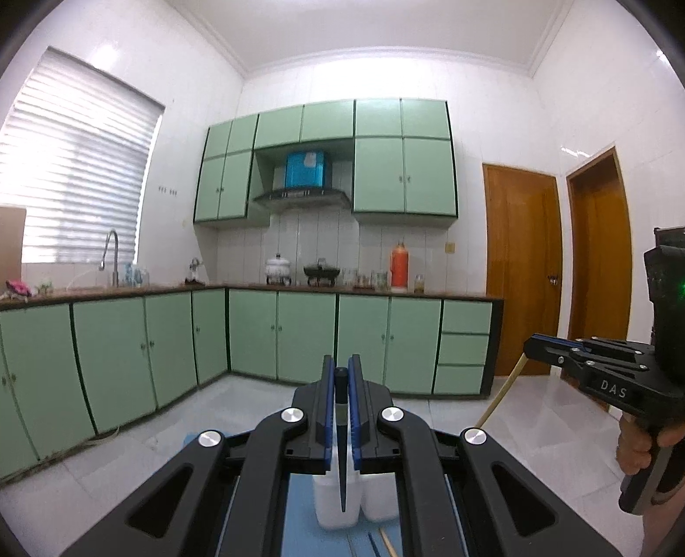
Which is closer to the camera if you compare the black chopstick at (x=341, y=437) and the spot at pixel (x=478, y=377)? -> black chopstick at (x=341, y=437)
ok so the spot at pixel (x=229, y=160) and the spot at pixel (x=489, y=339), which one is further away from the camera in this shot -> spot at pixel (x=229, y=160)
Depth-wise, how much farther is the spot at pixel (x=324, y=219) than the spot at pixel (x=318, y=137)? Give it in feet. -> 1.5
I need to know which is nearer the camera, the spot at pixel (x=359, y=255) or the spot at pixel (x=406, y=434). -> spot at pixel (x=406, y=434)
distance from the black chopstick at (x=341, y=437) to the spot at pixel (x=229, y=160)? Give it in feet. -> 8.5
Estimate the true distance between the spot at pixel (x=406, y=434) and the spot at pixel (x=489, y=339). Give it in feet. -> 6.3
